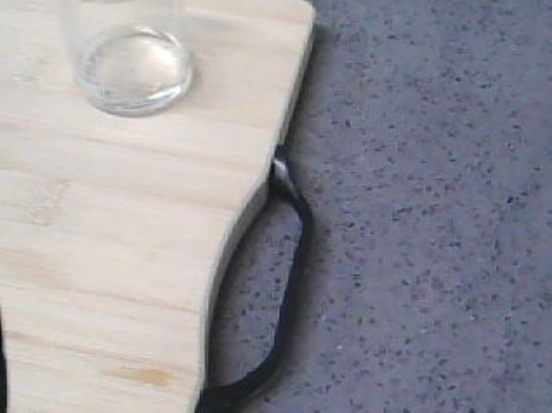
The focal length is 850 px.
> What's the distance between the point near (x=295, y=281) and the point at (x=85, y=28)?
0.110 metres.
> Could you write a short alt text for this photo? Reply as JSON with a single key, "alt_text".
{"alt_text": "A clear glass on a light wooden board with a black handle at its side, on a speckled grey surface"}
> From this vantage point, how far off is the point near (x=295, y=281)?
0.283 metres.
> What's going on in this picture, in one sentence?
A pale wooden board with a black handle or strap along its edge rests on a speckled bluish-grey surface, with a clear, empty-looking glass standing on it near the top left.
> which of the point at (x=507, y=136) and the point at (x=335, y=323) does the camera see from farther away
The point at (x=507, y=136).
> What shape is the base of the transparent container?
Round.
